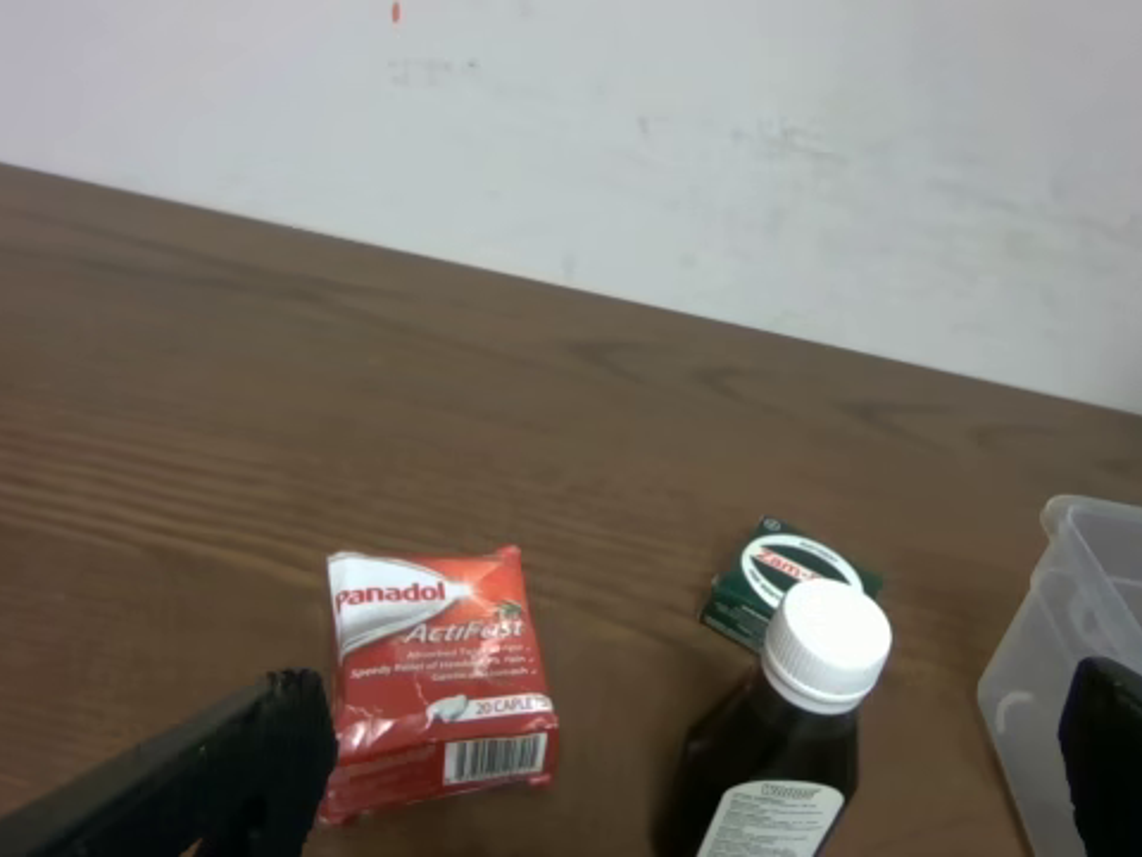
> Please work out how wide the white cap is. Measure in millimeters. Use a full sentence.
For the white cap, the width is 29 mm.
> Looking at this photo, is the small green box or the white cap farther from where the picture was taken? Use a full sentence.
Of the small green box and the white cap, the camera is farther from the small green box.
